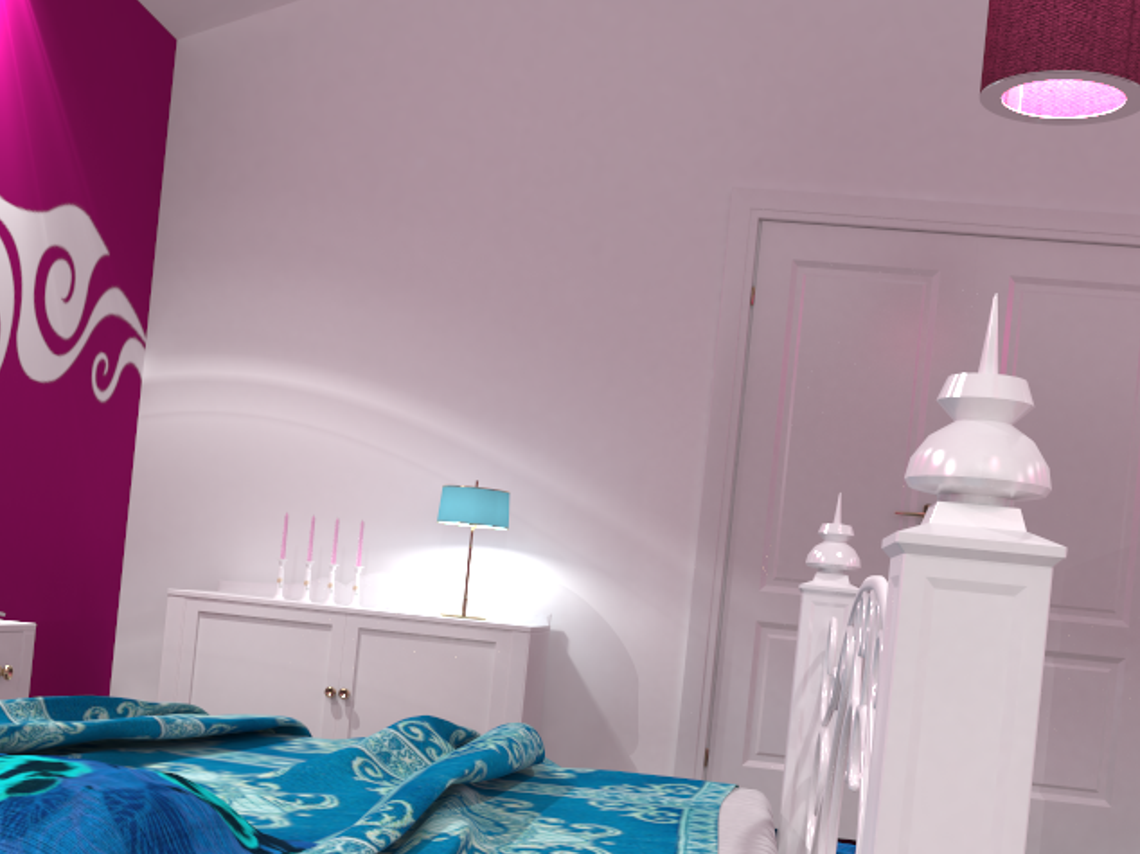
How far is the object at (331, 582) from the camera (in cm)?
513.5
